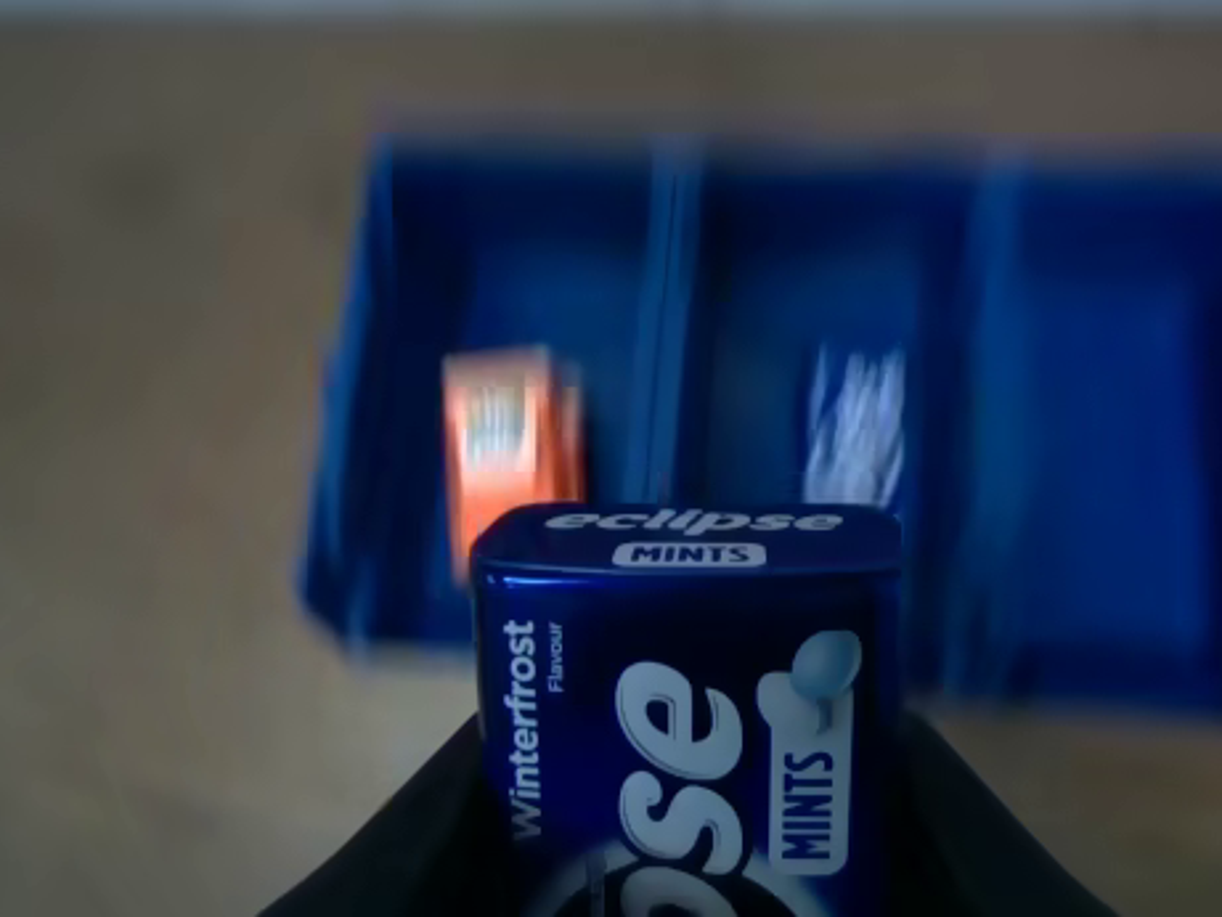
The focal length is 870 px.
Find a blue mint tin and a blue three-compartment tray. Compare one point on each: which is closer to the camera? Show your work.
Blue mint tin: pixel (682, 685), depth ≈ 7.0 cm
Blue three-compartment tray: pixel (1157, 441), depth ≈ 32.9 cm
Depths: 7.0 < 32.9
Answer: blue mint tin
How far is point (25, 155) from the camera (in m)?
0.388
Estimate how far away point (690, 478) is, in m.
0.294
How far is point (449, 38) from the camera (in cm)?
39.7
